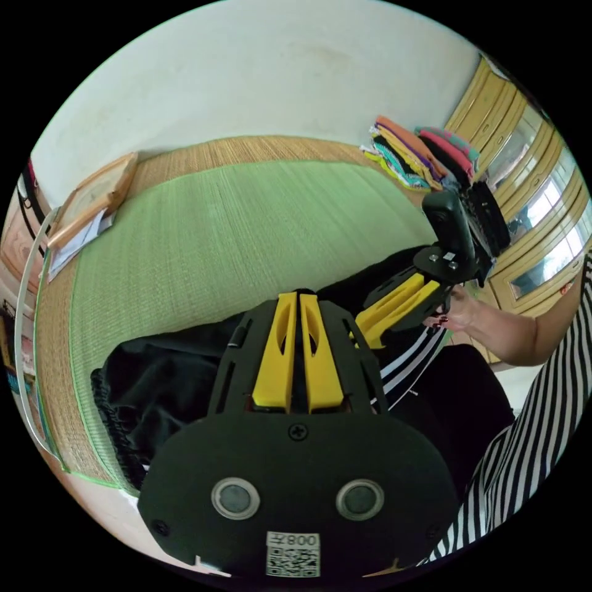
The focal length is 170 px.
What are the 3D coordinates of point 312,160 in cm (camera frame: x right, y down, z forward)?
(5.6, -51.7, 50.6)

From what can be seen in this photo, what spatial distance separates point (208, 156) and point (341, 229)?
0.512 meters

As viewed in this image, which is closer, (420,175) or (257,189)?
(257,189)

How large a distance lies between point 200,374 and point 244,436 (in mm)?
197

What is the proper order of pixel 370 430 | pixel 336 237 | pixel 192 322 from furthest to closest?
1. pixel 336 237
2. pixel 192 322
3. pixel 370 430

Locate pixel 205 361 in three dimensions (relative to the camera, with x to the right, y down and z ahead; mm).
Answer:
(-123, 78, 206)

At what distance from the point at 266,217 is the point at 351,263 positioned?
8.49 inches

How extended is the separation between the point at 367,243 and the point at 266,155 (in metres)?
0.460

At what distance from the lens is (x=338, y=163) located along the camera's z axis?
0.544 m

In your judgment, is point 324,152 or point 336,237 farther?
point 324,152

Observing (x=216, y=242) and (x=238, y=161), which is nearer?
(x=216, y=242)

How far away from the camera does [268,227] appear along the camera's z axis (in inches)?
13.68

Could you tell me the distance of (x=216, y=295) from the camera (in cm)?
27.5

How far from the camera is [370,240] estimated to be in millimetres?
408

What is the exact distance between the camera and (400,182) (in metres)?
0.633

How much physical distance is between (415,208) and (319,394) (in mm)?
824

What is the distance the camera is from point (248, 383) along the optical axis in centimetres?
6.7

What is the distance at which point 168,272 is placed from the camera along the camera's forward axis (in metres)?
0.265

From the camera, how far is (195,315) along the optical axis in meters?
0.255

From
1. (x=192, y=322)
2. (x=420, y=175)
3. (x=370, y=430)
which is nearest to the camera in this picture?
(x=370, y=430)

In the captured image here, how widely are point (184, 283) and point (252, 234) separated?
164 mm

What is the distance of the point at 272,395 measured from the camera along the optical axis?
63mm

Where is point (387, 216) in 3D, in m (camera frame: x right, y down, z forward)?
(0.288, -0.275, 0.473)
